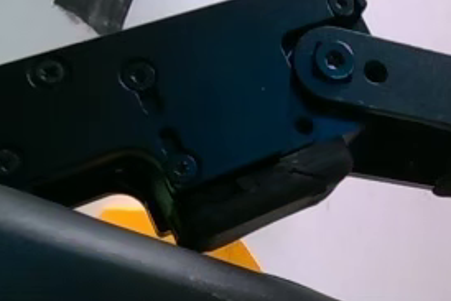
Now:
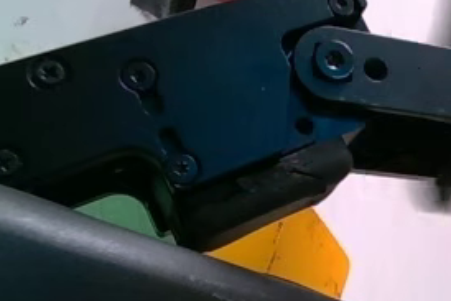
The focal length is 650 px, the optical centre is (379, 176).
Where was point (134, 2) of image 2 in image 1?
[57, 3]
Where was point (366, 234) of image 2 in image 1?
[303, 258]
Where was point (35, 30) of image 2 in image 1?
out of view
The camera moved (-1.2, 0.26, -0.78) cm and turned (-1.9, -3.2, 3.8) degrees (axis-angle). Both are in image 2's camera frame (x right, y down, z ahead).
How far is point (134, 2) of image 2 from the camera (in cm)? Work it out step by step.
Match in image 1: (57, 3)
Lens distortion: small
Without the rotation = (57, 3) rotated by (1.9, 3.2, -3.8) degrees = (87, 5)
Parallax in x = 87 − 134 = -47 px
Pixels from centre = 87 − 379 = -292 px
Depth = (focal length × move right − pixels from centre × move ahead) / parallax = (650 × (-1.2) − (-292) × (-0.78)) / (-47) = (-780 − 227.76) / (-47) = -1007.76 / (-47) = 21.4 cm
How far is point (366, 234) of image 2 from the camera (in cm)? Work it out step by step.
Match in image 1: (303, 258)
Lens distortion: small
Without the rotation = (303, 258) rotated by (1.9, 3.2, -3.8) degrees = (345, 239)
Parallax in x = 345 − 366 = -21 px
Pixels from centre = 345 − 379 = -34 px
Depth = (focal length × move right − pixels from centre × move ahead) / parallax = (650 × (-1.2) − (-34) × (-0.78)) / (-21) = (-780 − 26.52) / (-21) = -806.52 / (-21) = 38.4 cm
